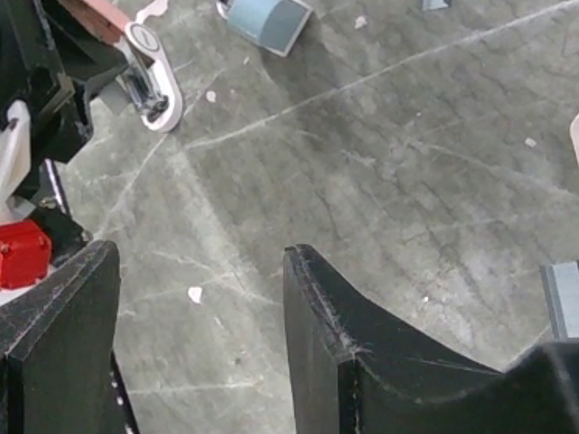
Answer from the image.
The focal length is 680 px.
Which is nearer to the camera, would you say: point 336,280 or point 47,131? I'd say point 336,280.
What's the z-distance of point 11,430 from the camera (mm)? About 75 mm from the camera.
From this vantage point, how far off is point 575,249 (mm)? 250 mm from the camera.
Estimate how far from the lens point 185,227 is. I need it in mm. Looks like 366 mm.
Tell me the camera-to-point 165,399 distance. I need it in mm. That's 361 mm.
